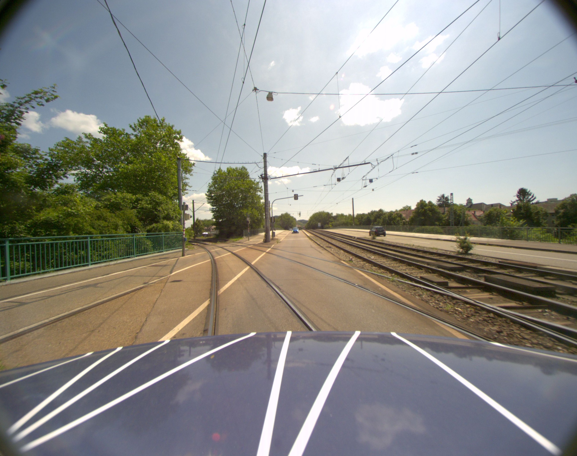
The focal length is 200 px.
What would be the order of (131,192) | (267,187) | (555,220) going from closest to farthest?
(131,192)
(267,187)
(555,220)

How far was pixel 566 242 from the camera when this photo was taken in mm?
15483

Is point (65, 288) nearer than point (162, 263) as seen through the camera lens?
Yes

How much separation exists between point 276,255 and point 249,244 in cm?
1227

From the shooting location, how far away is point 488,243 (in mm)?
16961

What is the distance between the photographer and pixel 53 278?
7155 mm

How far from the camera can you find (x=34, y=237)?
7.64m

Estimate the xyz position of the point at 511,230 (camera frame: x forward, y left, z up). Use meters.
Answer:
(19.99, -21.91, -0.03)

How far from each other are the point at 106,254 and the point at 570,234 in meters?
30.7

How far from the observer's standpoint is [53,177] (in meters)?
6.67

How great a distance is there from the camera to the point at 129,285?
6526 mm

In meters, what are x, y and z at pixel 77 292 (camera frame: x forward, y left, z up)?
(5.71, 5.98, -1.76)

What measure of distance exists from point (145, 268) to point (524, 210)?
96747mm

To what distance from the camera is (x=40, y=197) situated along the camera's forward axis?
7.30 m

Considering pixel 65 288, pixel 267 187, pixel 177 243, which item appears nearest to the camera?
pixel 65 288

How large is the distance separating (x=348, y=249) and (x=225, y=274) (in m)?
10.9

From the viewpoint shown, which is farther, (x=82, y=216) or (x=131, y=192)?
(x=131, y=192)

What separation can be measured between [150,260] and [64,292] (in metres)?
6.43

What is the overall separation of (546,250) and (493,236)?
32.7ft

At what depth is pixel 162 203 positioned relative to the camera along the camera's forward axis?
52.1 feet

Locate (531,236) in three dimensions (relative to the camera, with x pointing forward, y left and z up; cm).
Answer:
(1824, -2174, -53)

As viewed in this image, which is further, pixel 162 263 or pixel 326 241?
pixel 326 241

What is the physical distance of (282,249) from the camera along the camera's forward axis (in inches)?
662
